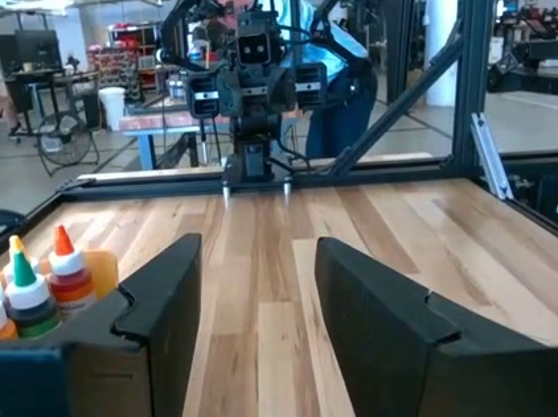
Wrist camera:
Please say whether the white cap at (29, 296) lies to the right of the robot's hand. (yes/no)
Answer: no
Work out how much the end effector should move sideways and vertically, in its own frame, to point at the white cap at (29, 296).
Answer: 15.7 centimeters left / 13.1 centimeters down
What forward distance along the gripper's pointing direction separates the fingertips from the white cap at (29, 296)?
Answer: around 17.0 centimeters
